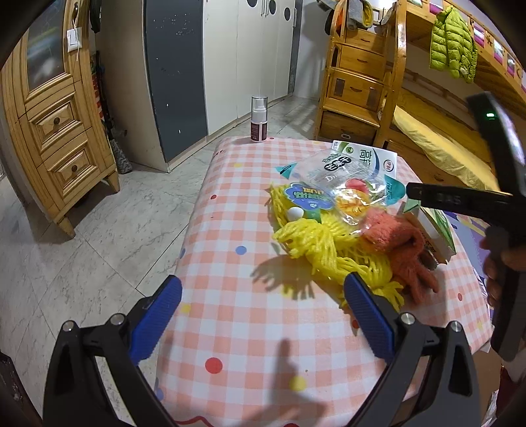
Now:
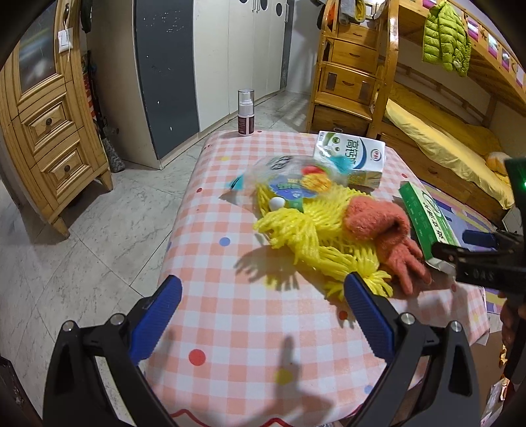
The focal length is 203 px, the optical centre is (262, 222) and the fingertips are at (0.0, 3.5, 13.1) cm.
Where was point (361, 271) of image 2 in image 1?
[375, 281]
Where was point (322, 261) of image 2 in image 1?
[339, 271]
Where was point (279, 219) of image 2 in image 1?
[299, 230]
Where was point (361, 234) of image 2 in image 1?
[381, 246]
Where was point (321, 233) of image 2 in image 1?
[337, 243]
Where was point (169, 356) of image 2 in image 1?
[184, 363]
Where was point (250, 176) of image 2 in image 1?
[264, 184]
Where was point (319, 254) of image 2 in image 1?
[336, 264]
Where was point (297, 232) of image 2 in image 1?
[316, 243]
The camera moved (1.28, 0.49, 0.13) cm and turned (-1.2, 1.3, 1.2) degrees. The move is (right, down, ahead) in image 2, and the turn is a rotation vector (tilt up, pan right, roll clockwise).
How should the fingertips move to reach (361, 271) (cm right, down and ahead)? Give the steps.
In image 1: (375, 281)
Lens distortion: too large to triangulate
Depth by eye ≈ 15.3 cm
Right of the camera ≈ 8.3 cm
Down from the camera ≈ 4.1 cm
From the fingertips = (right, down, depth) − fingertips = (8.3, 4.1, 15.3) − (0.0, 3.5, 13.1) = (8.3, 0.6, 2.2) cm
Between the fingers? no
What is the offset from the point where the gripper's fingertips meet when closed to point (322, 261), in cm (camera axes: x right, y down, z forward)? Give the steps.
In image 1: (339, 271)
Lens distortion: too large to triangulate
Depth by eye ≈ 17.2 cm
Right of the camera ≈ 5.3 cm
Down from the camera ≈ 3.5 cm
From the fingertips = (right, down, depth) − fingertips = (5.3, 3.5, 17.2) − (0.0, 3.5, 13.1) = (5.3, 0.0, 4.1) cm
Between the fingers? no
